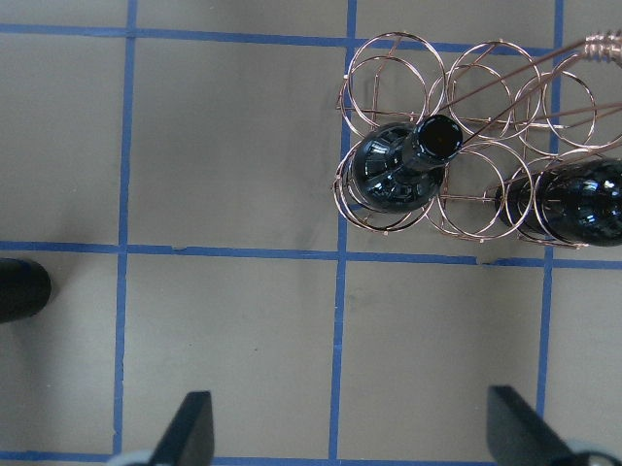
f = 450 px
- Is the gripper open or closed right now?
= It's open.
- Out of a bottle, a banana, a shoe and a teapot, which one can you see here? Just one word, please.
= Bottle
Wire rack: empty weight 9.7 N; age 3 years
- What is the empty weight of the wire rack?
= The wire rack's empty weight is 9.7 N.
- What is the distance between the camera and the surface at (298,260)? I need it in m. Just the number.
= 0.507
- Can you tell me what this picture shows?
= Looking down at a pale surface marked with a grid of blue lines, you can see a coppery wire rack holding dark bottles, part of a dark rounded object at the left edge, and the gripper's fingers at the bottom.
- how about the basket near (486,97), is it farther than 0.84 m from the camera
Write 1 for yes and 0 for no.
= 0
